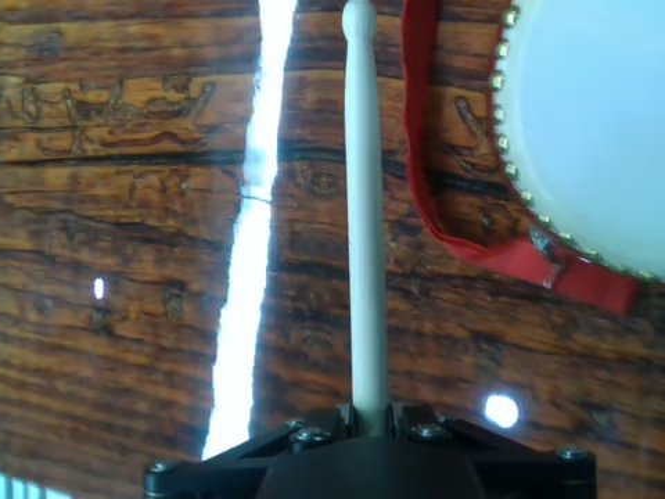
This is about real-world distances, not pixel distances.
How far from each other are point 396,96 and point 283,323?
0.18 m

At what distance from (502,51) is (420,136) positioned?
128mm

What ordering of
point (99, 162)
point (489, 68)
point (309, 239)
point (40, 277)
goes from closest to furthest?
point (489, 68)
point (309, 239)
point (99, 162)
point (40, 277)

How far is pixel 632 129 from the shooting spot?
23.8 centimetres

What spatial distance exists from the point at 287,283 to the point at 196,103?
0.14 metres

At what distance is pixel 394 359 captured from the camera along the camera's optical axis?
433 millimetres

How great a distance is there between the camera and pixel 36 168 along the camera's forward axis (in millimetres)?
526

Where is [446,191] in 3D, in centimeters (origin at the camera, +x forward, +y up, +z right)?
(39.2, 3.7, 7.3)

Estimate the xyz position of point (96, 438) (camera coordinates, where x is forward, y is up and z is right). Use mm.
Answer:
(565, -164, -204)

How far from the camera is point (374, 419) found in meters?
0.16

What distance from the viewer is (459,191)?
389 mm

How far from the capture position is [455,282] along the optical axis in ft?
1.32

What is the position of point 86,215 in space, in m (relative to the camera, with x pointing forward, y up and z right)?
(0.516, 0.027, -0.194)

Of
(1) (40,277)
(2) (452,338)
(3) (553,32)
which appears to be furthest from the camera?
(1) (40,277)

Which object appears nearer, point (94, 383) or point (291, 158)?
point (291, 158)

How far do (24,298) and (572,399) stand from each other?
45.4cm

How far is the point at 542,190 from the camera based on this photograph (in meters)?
0.26

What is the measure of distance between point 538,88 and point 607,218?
61mm

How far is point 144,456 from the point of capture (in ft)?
1.80

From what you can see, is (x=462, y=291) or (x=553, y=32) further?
(x=462, y=291)

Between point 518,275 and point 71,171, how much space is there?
0.36 metres

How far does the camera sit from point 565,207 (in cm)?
25.8

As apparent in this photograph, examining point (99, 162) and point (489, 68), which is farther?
point (99, 162)
